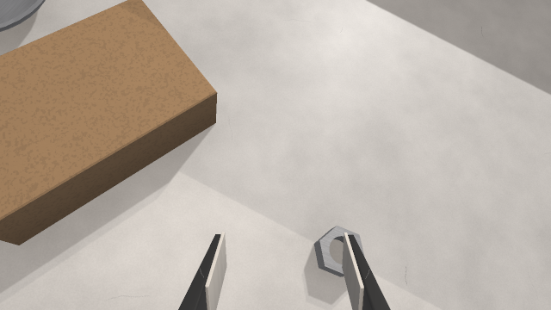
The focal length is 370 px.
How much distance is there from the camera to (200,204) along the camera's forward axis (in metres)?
0.229

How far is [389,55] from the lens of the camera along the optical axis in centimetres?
29.7

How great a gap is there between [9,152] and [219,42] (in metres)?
0.153

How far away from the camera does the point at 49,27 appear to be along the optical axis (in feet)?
0.838

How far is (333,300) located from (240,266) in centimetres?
6.0

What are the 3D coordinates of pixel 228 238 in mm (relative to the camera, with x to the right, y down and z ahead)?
(-29, 51, 225)

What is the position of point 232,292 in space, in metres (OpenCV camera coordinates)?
(-0.025, 0.080, 0.214)

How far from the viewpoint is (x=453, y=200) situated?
0.853 feet

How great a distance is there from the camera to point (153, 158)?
0.748 ft

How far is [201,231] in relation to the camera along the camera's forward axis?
22.3 centimetres

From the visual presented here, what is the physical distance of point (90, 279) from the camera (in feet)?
0.669

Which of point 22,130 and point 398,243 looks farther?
point 398,243

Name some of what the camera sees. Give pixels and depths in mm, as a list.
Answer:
- nut (324, 251): 218 mm
- box (91, 113): 195 mm

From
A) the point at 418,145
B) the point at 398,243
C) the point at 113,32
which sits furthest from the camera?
the point at 418,145

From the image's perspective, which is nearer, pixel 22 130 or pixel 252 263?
pixel 22 130

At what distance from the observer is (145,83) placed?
0.206 metres

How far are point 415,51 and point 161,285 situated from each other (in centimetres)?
25.8

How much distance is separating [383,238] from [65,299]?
7.49 inches
